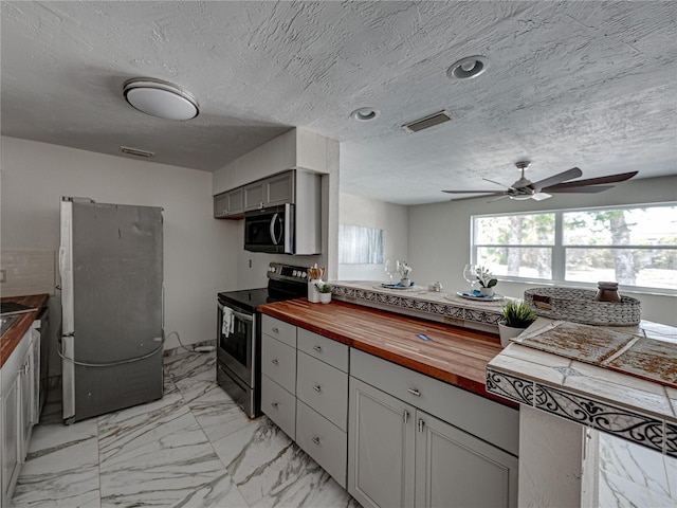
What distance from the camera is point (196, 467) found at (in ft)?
5.70

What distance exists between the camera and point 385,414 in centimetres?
129

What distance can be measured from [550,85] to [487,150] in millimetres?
1175

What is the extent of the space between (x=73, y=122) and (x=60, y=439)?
2303 mm

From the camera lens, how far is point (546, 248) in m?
4.71

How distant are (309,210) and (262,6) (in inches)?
60.1

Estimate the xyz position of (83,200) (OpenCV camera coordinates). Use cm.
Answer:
(-201, -42, 223)

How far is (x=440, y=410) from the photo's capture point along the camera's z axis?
3.58 ft

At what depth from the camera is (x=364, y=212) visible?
222 inches

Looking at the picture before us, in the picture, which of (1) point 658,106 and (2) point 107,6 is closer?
(2) point 107,6

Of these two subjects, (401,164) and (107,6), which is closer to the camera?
(107,6)

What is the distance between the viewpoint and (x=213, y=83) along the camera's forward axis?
1.67 metres

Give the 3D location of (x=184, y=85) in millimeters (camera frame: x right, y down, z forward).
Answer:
(-916, -1004, 1687)

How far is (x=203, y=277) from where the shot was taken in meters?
3.61

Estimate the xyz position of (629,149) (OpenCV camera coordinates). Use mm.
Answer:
(2787, -997, 2711)

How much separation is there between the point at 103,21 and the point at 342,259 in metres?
4.42

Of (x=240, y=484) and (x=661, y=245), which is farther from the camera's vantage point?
(x=661, y=245)

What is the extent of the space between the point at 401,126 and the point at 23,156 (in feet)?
10.9

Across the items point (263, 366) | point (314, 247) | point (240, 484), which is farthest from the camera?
point (314, 247)

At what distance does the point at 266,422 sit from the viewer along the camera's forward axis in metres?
2.15

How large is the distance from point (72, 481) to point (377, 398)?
1834 millimetres

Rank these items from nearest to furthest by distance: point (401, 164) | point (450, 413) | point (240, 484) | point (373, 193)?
point (450, 413) < point (240, 484) < point (401, 164) < point (373, 193)

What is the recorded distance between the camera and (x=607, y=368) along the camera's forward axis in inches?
30.3
